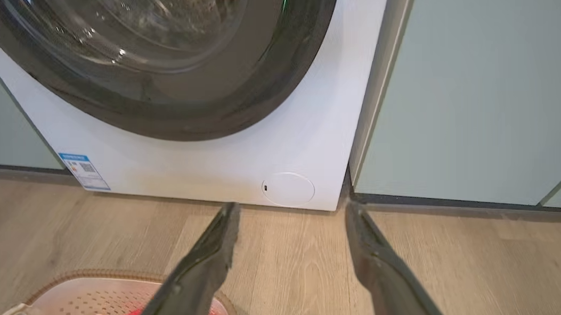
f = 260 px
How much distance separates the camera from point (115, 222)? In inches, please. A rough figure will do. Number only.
24
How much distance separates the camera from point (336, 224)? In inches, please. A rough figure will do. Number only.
24
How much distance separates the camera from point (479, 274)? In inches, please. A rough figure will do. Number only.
20
